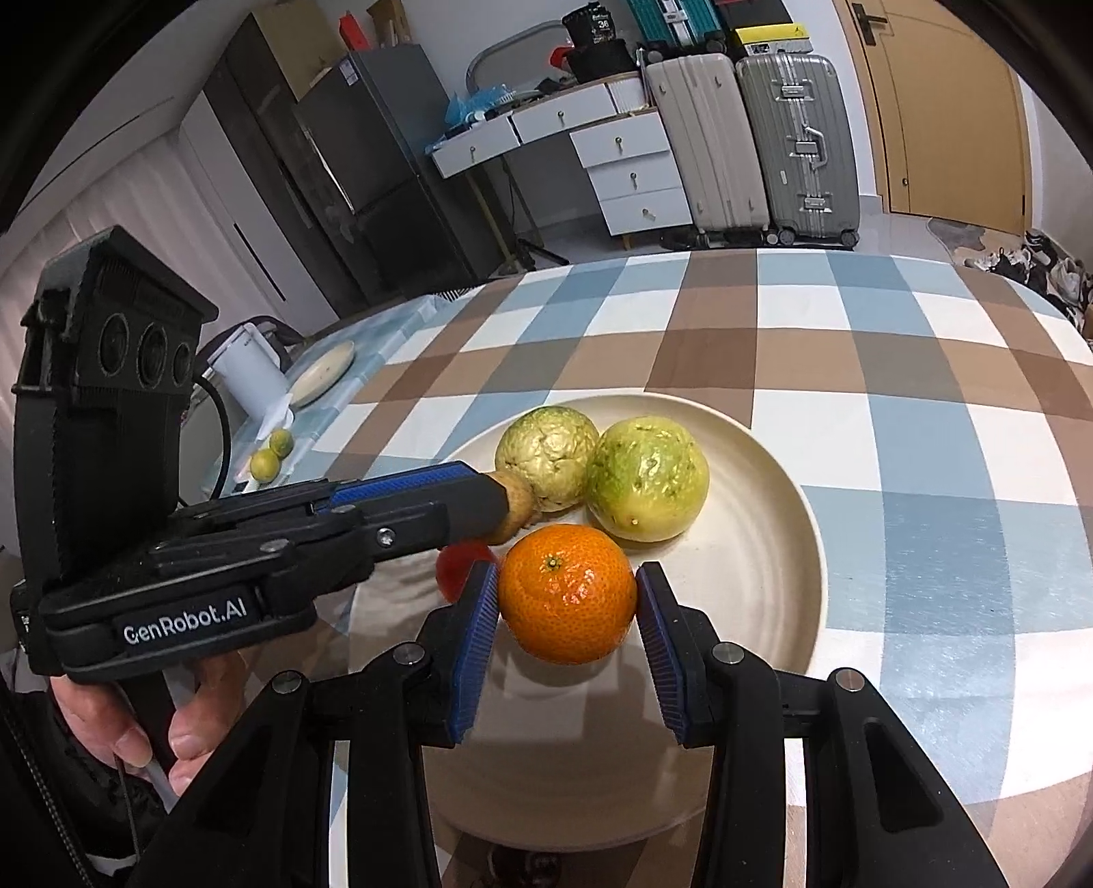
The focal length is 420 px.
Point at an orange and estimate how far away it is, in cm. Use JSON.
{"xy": [567, 590], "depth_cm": 10.9}
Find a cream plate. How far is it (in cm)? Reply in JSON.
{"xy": [571, 759], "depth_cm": 12.8}
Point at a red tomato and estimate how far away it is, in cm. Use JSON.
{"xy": [457, 559], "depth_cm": 17.2}
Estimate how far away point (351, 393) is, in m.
0.738
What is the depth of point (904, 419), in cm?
16.9
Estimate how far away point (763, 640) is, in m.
0.130
